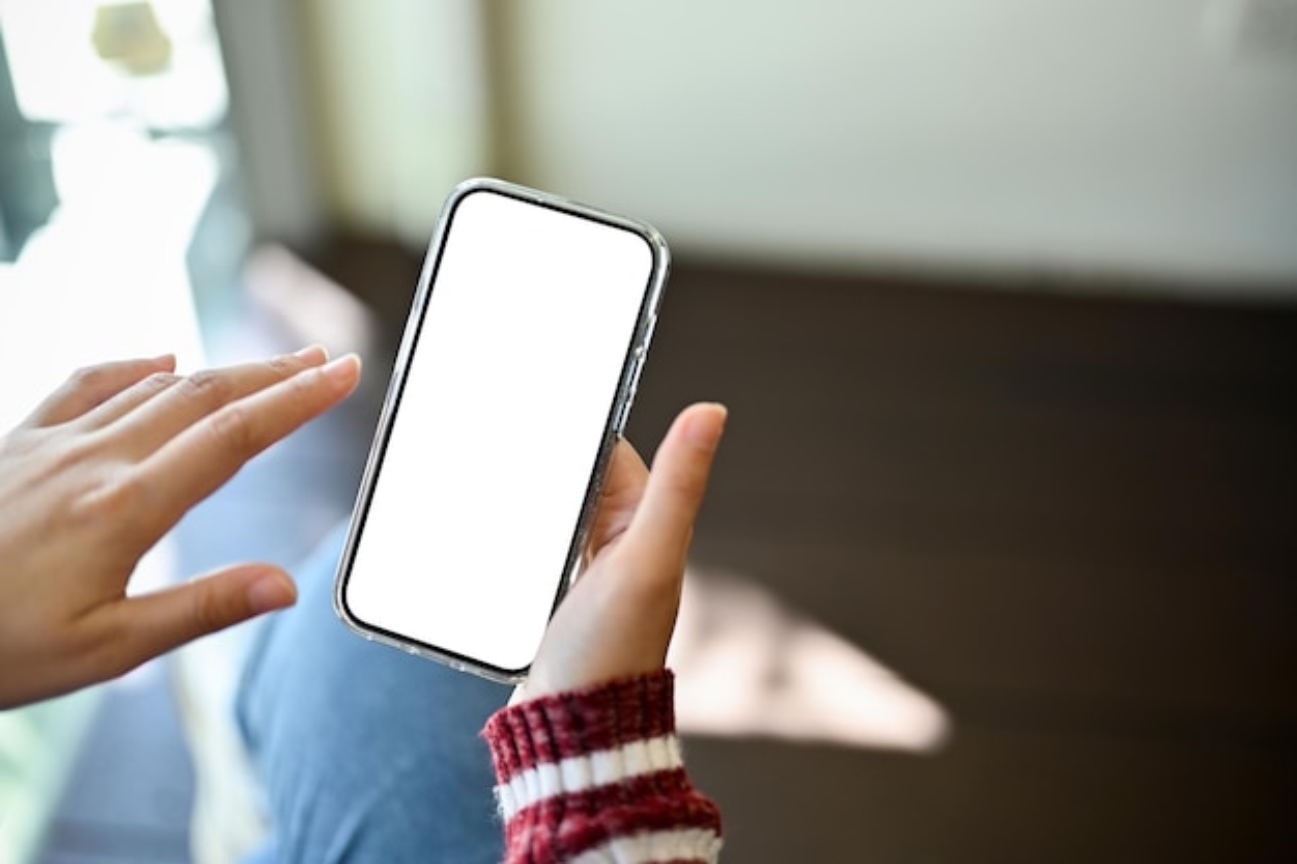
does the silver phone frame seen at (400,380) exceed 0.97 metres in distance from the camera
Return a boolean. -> false
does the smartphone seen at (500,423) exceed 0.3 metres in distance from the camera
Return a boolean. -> true
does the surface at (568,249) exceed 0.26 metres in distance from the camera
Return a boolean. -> true
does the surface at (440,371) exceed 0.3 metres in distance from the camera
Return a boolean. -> true
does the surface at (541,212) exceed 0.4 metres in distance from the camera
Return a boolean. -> true
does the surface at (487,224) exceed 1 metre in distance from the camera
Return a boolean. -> false
